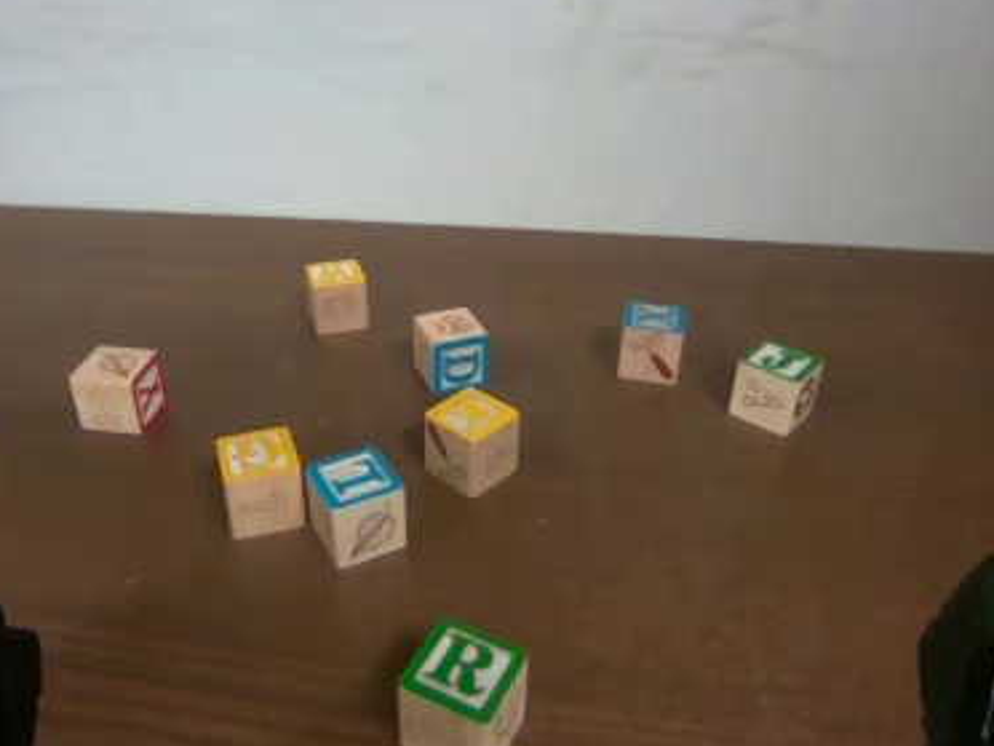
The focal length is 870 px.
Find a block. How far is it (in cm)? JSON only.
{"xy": [466, 675], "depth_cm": 25.8}
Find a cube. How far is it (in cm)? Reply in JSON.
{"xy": [354, 479], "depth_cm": 33.6}
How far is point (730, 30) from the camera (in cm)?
54.5
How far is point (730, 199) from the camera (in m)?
0.60
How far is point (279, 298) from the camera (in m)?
0.53
